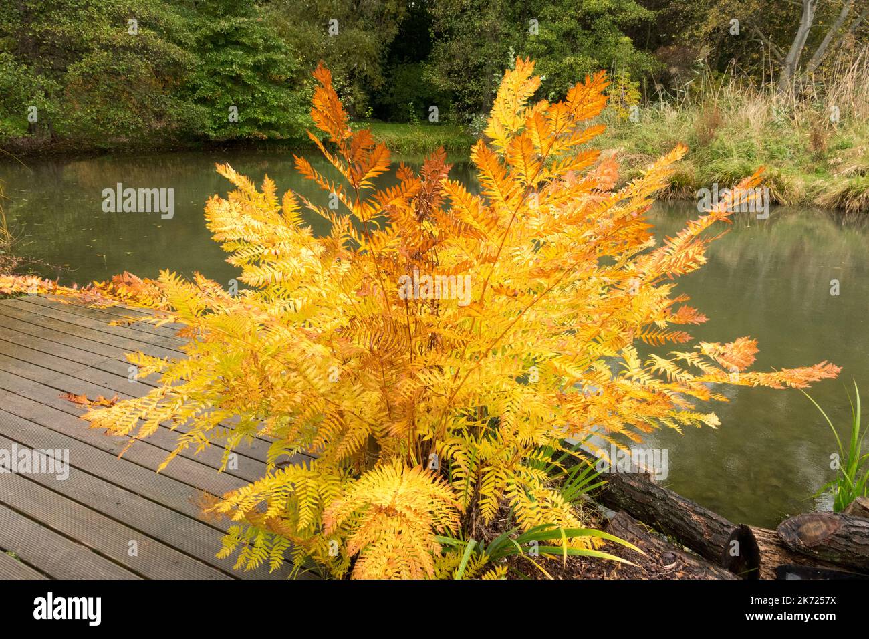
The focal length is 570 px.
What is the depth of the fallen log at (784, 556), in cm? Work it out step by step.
Edges: (759, 567), (839, 567)
True size ~ 27.1 cm
Size in pixels = 839 - 759 = 80 px
Depth = focal length * true size / size in pixels = 570 * 27.1 / 80 = 193.1 cm
